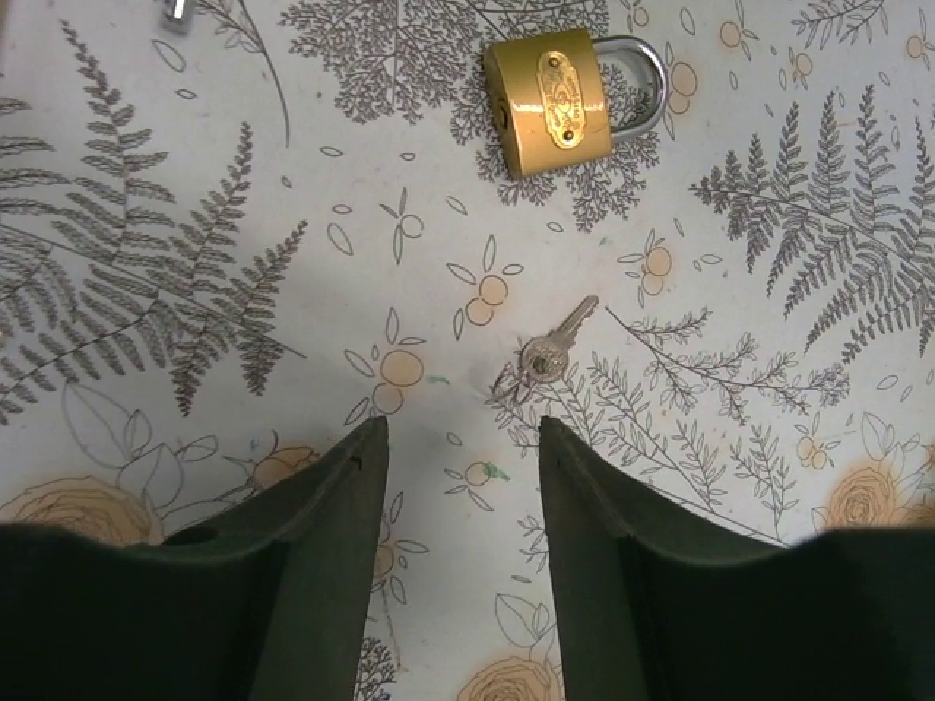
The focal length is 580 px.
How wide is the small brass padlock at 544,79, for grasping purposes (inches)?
1.4 inches.
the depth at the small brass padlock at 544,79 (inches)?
6.3 inches.
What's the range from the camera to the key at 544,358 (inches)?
7.3 inches.
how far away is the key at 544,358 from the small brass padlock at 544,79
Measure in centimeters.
8.2 centimeters.
